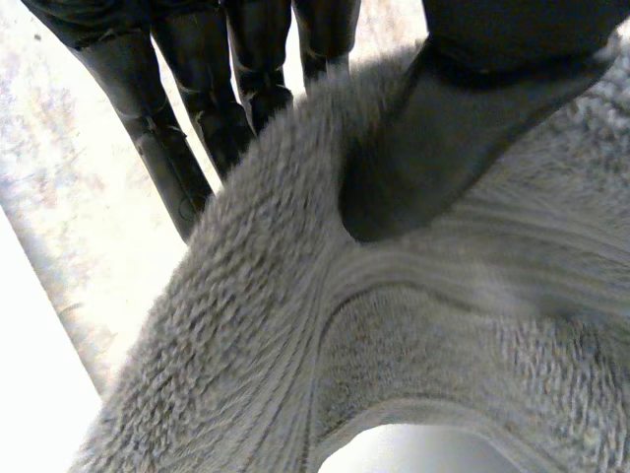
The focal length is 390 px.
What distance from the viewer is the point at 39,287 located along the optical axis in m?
0.504

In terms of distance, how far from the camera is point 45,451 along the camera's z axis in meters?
0.428

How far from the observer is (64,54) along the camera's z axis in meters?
0.488

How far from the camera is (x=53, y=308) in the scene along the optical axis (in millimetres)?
517

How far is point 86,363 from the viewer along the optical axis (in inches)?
21.01

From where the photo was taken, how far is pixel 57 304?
0.519 m

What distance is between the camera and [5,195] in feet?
1.608

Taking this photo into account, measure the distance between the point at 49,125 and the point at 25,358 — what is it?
29.1 cm

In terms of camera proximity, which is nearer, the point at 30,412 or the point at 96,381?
the point at 30,412

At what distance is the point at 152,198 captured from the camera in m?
0.531

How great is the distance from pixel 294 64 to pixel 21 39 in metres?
0.344

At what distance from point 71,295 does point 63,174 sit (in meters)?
0.162

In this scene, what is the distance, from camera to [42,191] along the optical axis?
49.9cm

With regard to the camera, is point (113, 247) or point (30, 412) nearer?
point (30, 412)

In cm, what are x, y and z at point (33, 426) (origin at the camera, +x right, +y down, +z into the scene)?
(-31.9, 21.1, 43.4)

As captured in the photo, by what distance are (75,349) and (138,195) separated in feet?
0.751

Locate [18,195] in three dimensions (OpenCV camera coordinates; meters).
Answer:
(-0.384, -0.057, 0.493)

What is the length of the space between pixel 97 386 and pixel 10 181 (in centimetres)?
29.7

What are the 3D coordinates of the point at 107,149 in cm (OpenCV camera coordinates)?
(-27.7, -12.0, 51.1)

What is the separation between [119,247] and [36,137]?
171 mm
